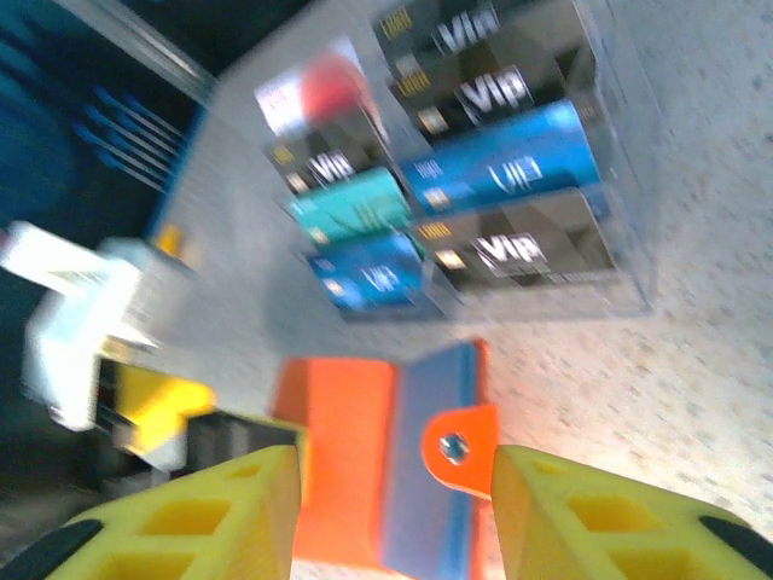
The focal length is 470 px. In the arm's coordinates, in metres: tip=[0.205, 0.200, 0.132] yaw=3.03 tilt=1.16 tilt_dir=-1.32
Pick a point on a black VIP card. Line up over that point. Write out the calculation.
Black VIP card: at (544, 241)
Where the gripper would land: (610, 526)
Offset right in the image ≈ 0.011 m, after correcting for the viewing angle (in raw pixels, the point is left of the landing spot)
Offset up in the image ≈ 0.108 m
Image right, in the arm's axes = (cos(yaw), sin(yaw)) = (cos(3.03), sin(3.03)) = (-0.994, 0.111)
Image up, in the arm's axes = (-sin(yaw), cos(yaw)) = (-0.111, -0.994)
Move = offset right · image right + offset up · image up = 0.011 · (-0.994, 0.111) + 0.108 · (-0.111, -0.994) = (-0.023, -0.106) m
Target = tip + move = (0.205, 0.200) + (-0.023, -0.106) = (0.182, 0.094) m
Length of the move = √((-0.023)² + (-0.106)²) = 0.108 m
Already lined up (within 0.02 m)? 0.108 ≥ 0.02, so no
